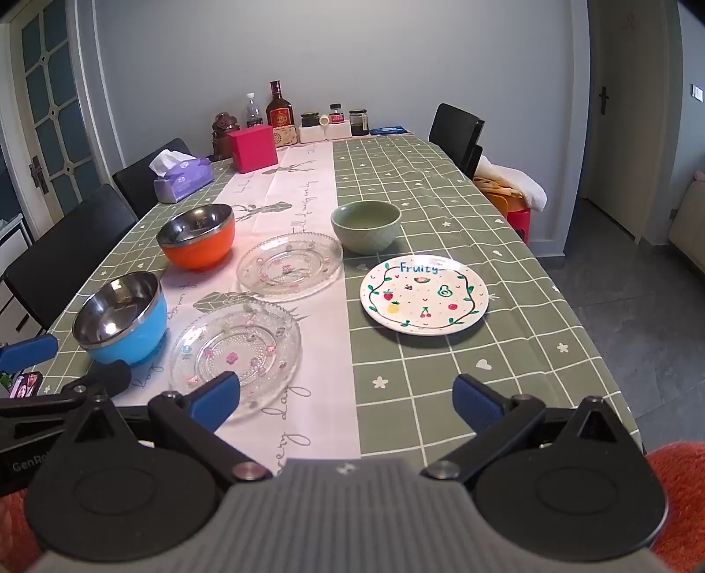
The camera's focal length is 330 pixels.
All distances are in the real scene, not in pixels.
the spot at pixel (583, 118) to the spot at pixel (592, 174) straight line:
146 centimeters
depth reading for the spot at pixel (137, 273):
36 centimeters
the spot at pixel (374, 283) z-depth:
39 centimeters
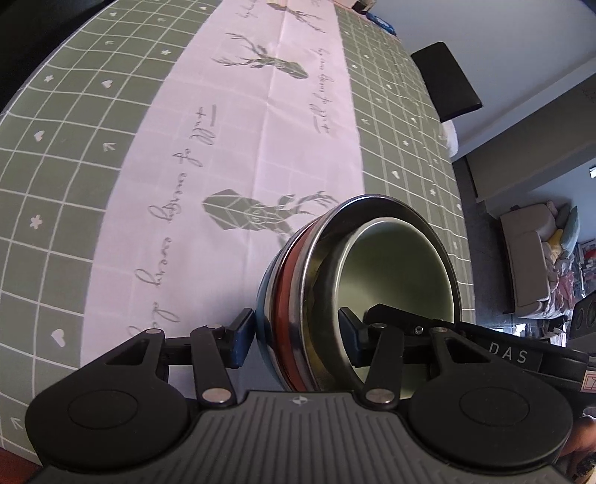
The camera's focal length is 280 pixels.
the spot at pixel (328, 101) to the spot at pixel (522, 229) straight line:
253 centimeters
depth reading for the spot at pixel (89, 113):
22 centimeters
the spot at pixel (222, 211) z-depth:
26 centimeters
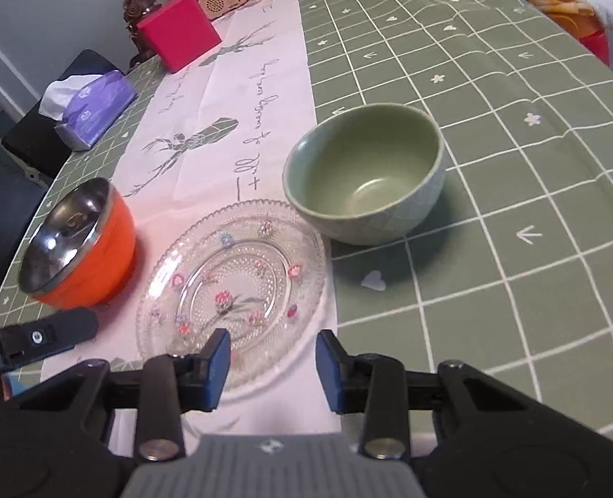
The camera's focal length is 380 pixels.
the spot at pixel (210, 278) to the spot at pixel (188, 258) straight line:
3 centimeters
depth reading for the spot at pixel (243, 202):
30 centimeters
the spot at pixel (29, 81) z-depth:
99 centimeters
